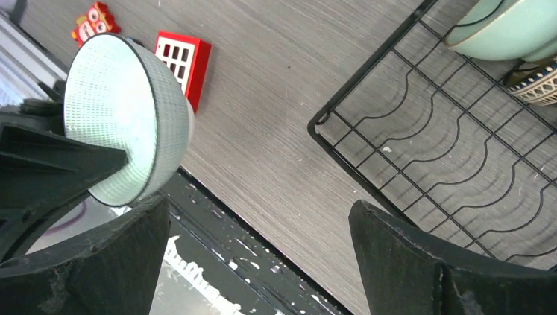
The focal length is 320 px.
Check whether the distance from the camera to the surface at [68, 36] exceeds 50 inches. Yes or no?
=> no
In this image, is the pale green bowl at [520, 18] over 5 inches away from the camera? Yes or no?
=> yes
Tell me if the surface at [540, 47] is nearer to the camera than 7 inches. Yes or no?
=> no
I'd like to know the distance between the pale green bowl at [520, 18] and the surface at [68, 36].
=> 22.7 inches
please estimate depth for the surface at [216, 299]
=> 18.4 inches
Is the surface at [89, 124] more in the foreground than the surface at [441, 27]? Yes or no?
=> yes
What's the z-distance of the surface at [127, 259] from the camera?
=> 3.9 inches
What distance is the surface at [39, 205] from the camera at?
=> 7.4 inches
